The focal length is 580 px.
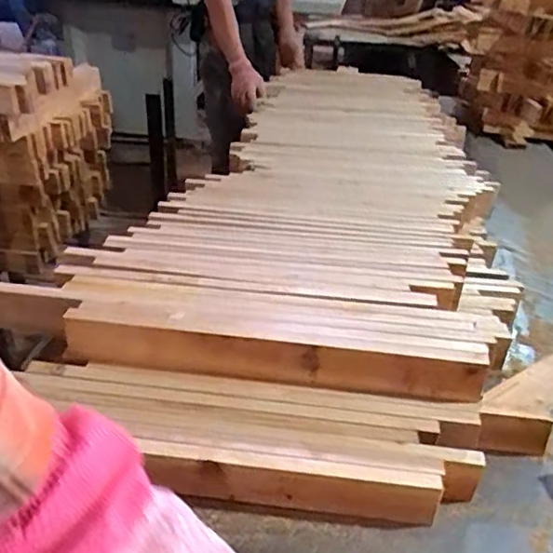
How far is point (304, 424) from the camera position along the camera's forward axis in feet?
2.049

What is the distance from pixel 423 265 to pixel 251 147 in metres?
0.600

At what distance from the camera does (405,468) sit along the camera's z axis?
582mm

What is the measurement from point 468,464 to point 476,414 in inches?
2.86

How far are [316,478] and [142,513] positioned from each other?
1.030 ft

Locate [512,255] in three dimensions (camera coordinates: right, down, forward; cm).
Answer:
(47.5, -4.2, 115.9)

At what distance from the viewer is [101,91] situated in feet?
5.114

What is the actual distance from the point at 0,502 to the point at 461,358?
50.5 centimetres

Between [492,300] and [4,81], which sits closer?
[492,300]

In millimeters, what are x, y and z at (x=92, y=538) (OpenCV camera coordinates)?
(-86, 122, 269)

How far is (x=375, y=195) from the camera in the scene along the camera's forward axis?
113.7 centimetres

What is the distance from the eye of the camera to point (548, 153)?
1.803 m

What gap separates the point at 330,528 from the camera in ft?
1.925

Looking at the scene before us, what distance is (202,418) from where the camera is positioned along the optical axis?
2.060 ft

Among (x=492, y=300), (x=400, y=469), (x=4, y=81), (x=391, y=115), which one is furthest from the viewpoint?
(x=391, y=115)

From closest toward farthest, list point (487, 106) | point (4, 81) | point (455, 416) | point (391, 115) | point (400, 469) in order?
1. point (400, 469)
2. point (455, 416)
3. point (4, 81)
4. point (391, 115)
5. point (487, 106)

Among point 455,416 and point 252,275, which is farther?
point 252,275

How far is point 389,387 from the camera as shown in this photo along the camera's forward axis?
0.669m

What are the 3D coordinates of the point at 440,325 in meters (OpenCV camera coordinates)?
(0.197, 0.059, 0.692)

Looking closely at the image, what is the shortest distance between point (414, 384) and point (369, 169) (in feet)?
2.231

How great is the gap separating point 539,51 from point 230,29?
982mm

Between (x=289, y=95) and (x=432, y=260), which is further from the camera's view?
(x=289, y=95)

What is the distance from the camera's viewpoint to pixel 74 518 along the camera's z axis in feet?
0.922
